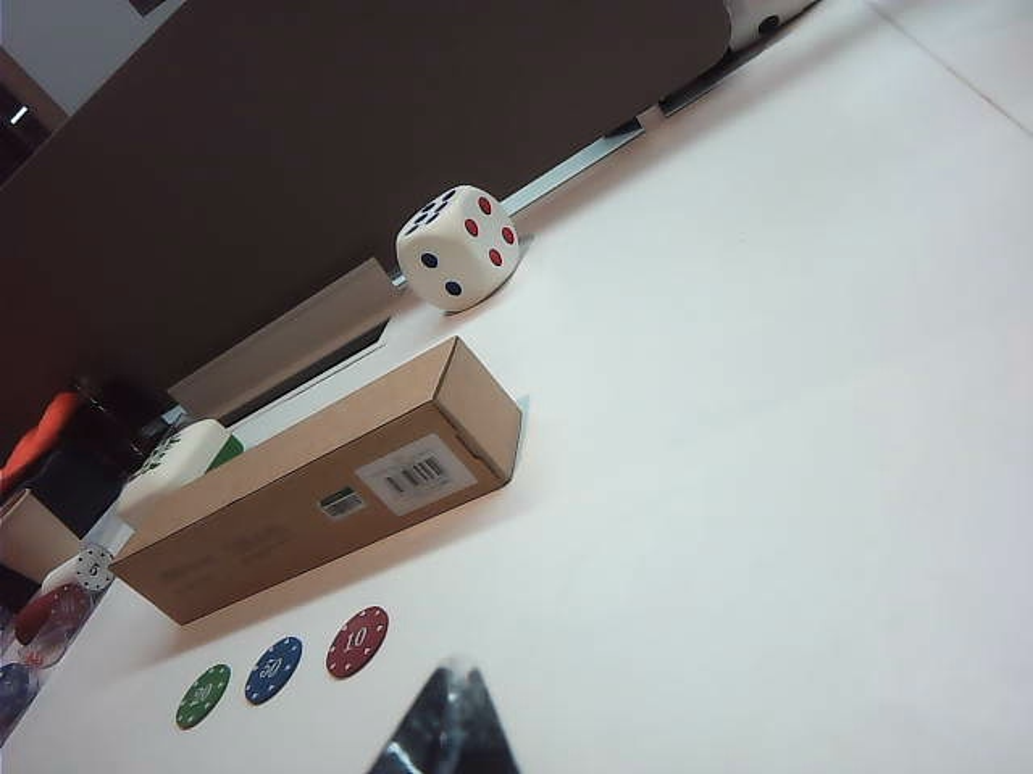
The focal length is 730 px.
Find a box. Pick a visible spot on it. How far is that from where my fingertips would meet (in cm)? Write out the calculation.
Where the fingertips would meet: at (457, 670), depth ~ 9.6 cm
Box: at (422, 442), depth ~ 39.5 cm
Forward = object depth - fingertip depth = 39.5 - 9.6 = 29.9 cm
Right of the fingertips ~ -4.7 cm
Down from the fingertips ~ -0.6 cm
Straight-line distance = sqrt(forward**2 + right**2 + down**2) = sqrt(29.9**2 + (-4.7)**2 + (-0.6)**2) = 30.3 cm
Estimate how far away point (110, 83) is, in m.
0.74
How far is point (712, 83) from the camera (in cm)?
71.2
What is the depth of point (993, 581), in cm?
21.2
